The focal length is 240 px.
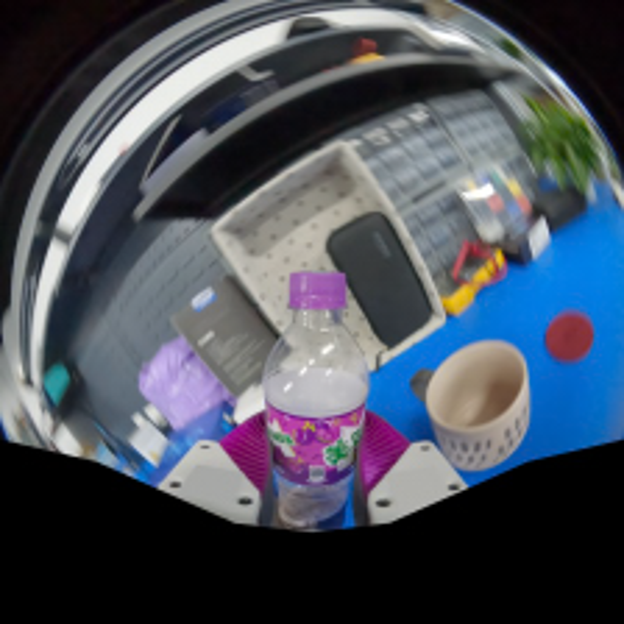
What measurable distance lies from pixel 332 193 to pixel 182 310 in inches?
13.16

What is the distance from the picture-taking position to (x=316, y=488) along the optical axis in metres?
0.109

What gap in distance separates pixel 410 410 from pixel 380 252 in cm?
23.0

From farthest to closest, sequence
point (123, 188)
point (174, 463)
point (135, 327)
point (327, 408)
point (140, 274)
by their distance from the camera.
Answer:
point (135, 327), point (140, 274), point (123, 188), point (174, 463), point (327, 408)

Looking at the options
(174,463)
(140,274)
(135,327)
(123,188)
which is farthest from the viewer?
(135,327)

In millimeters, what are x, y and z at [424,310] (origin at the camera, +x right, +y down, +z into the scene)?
(189, -1, 382)

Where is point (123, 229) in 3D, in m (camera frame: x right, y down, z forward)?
(-0.597, -0.257, 0.559)

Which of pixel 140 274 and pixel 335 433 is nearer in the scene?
pixel 335 433

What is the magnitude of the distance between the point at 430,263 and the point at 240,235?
1.225 feet

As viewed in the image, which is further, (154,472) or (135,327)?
(135,327)

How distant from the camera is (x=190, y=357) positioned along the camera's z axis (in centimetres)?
44.3

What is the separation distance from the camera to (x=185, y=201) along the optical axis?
382 millimetres

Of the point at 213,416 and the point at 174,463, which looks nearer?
the point at 174,463

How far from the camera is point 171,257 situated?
0.597 m

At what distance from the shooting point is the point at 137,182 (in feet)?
1.462

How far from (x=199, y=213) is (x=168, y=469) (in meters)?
0.529

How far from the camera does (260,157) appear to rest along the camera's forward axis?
17.02 inches

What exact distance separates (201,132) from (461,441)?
1.703ft

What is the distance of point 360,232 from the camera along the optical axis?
1.104ft

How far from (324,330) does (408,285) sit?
0.985 feet

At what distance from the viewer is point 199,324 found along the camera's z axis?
400 millimetres

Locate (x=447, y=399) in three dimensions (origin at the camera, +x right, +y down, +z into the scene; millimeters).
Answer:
(127, 84, 194)

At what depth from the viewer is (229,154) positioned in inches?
12.47
